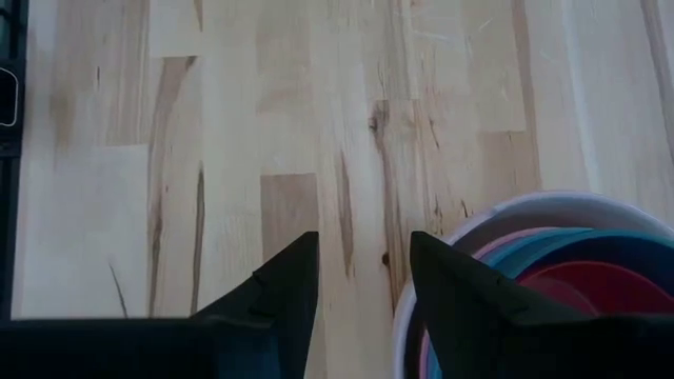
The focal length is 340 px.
The extra depth of the white bowl seen at <527, 202> over the spot at <493, 348> is 123 mm.
The camera sees the spot at <582, 59> at a depth of 290 mm.
The spot at <597, 162> has a depth from the camera of 281 mm.
From the look of it, the spot at <650, 194> is 279 mm from the camera.
